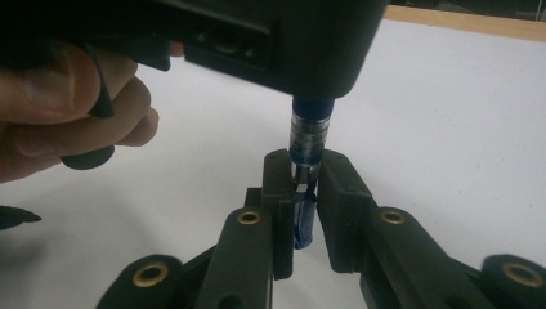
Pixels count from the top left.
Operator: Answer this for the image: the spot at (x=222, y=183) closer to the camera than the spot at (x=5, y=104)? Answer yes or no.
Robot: no
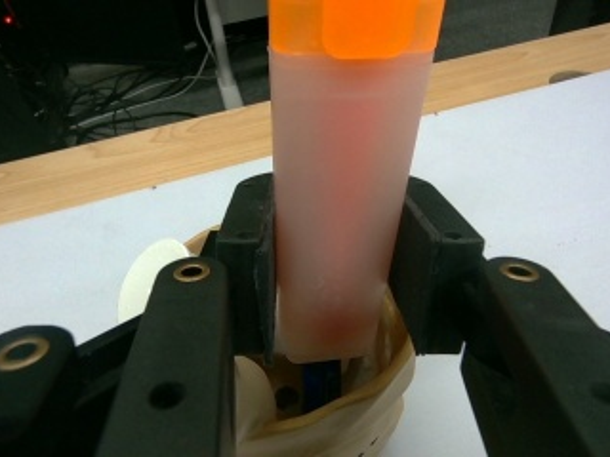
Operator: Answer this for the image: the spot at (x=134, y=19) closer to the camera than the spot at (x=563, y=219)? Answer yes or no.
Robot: no
